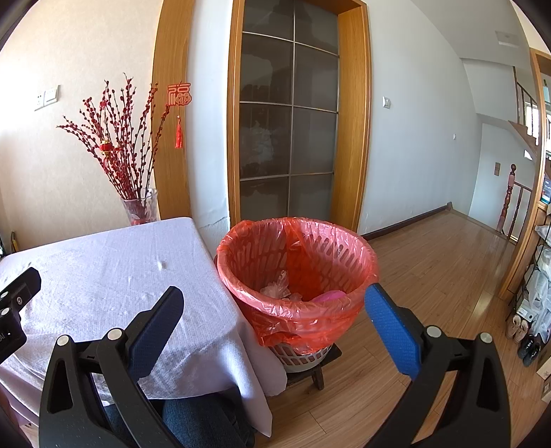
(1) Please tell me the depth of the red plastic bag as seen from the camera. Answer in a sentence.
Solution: It's roughly 25.8 cm from the lens.
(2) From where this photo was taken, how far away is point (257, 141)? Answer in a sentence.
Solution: I'd say 137.1 cm.
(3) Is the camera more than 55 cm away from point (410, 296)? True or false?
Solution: true
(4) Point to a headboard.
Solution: I can't spot any headboard.
